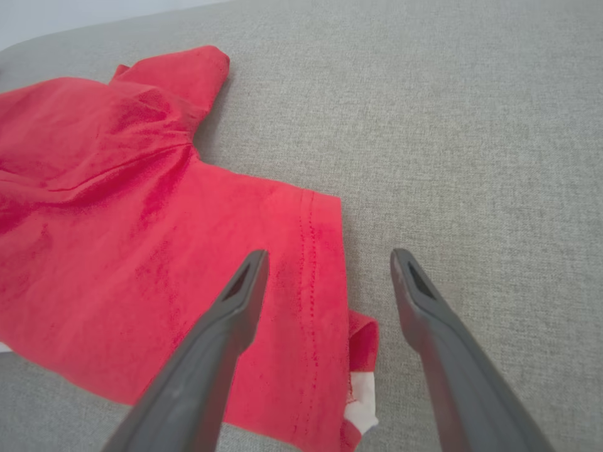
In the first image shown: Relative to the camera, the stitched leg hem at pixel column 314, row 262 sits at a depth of 13 centimeters.
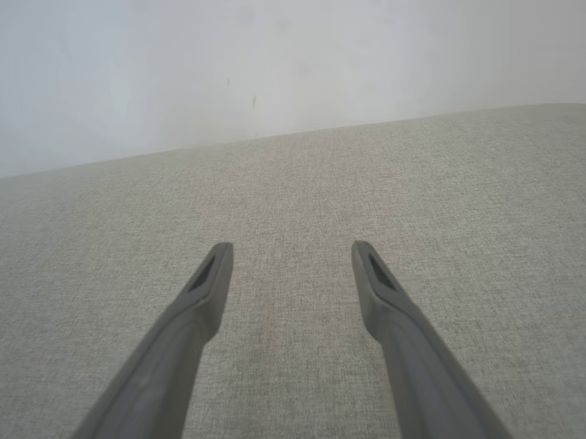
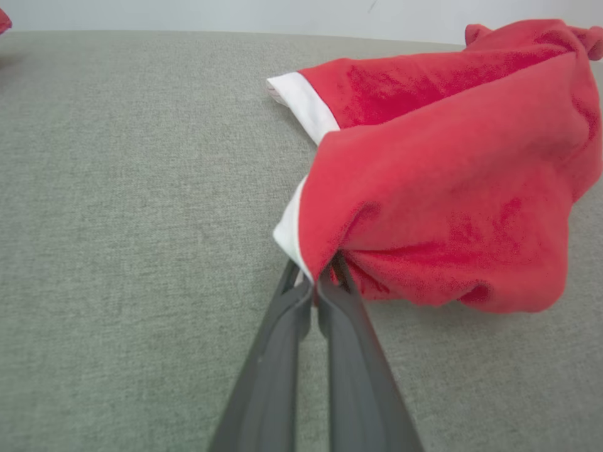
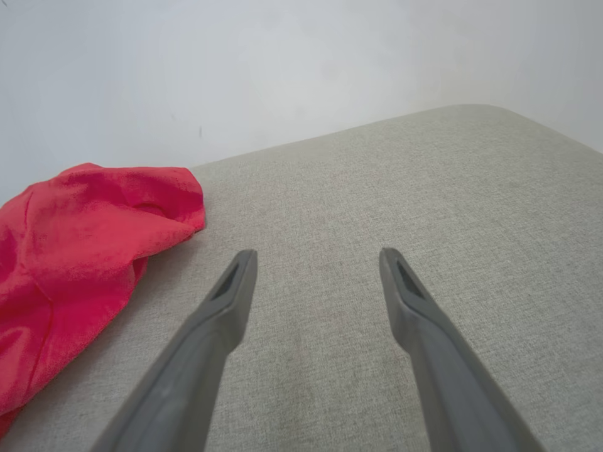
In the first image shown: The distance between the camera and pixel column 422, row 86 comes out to 18 centimeters.
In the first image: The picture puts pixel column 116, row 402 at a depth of 15 centimeters.
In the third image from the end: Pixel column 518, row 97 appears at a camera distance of 42 centimeters.
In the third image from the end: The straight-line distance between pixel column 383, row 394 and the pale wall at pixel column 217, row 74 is 45 centimeters.
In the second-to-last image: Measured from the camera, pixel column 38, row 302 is 12 centimeters away.
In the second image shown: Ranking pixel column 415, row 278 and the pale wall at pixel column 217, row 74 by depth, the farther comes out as the pale wall at pixel column 217, row 74.
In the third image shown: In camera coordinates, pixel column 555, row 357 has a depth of 13 centimeters.
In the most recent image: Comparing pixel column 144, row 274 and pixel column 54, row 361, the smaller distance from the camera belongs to pixel column 54, row 361.
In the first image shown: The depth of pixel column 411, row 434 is 11 centimeters.
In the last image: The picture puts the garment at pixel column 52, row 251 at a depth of 18 centimeters.
